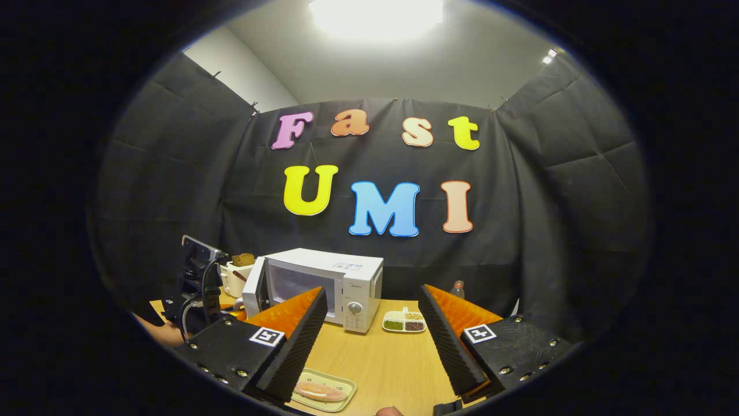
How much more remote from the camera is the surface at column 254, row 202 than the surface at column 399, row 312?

386 mm.

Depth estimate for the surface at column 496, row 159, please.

856 mm.

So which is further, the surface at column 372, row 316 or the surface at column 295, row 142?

The surface at column 295, row 142.

